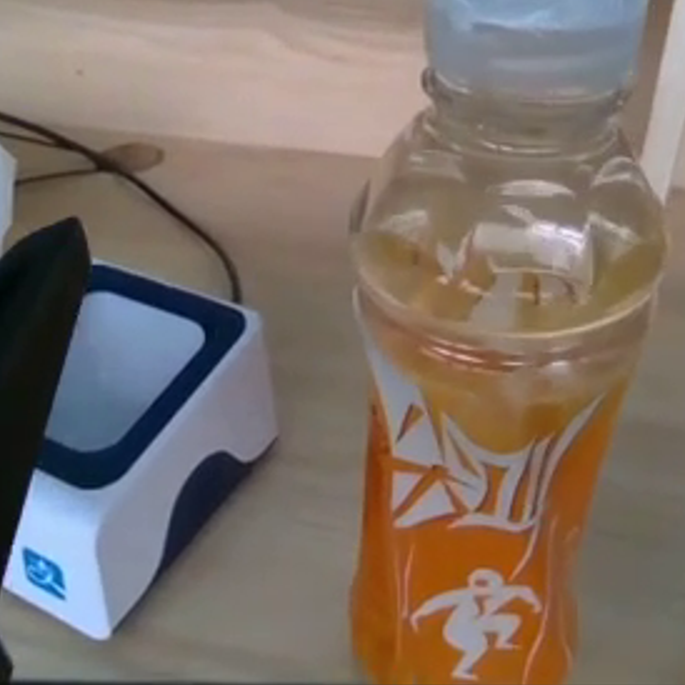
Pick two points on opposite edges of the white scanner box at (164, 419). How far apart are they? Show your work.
True span ≈ 12.3 cm
Endpoints: (101, 639), (200, 296)
Apparent span = √((200 - 101)² + (639 - 296)²) = 357 px
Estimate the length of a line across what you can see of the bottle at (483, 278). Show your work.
True span ≈ 5.7 cm
Endpoints: (358, 278), (658, 278)
Apparent span = 658 - 358 = 300 px
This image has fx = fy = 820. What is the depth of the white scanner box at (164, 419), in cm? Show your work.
Depth = focal length × true span / apparent span = 820 × 12.3 / 357 = 28.3 cm
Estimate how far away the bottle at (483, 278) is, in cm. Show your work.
Depth = focal length × true span / apparent span = 820 × 5.7 / 300 = 15.6 cm
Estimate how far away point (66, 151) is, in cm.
59.3
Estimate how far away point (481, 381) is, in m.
0.158
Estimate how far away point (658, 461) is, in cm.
33.6
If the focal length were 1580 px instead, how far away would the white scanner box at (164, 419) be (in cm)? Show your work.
Depth = focal length × true span / apparent span = 1580 × 12.3 / 357 = 54.4 cm
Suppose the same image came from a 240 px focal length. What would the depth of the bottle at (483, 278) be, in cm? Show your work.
Depth = focal length × true span / apparent span = 240 × 5.7 / 300 = 4.6 cm
